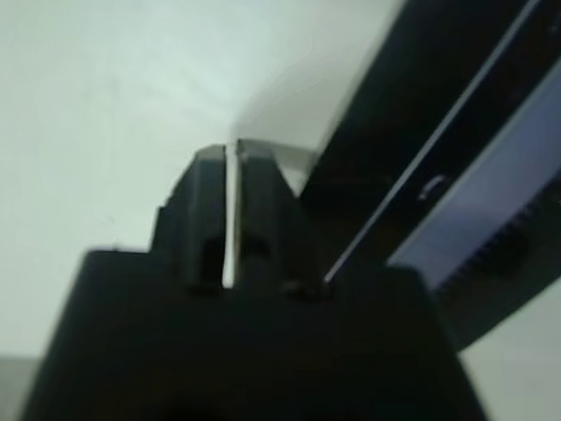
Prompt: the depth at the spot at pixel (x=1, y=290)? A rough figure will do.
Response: 22 cm

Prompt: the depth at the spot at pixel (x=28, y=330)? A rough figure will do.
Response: 24 cm

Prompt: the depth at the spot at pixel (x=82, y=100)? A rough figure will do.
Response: 13 cm

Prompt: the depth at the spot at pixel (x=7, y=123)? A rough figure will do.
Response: 14 cm

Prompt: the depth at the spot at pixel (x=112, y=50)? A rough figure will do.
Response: 11 cm

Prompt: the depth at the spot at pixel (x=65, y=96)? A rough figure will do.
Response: 13 cm

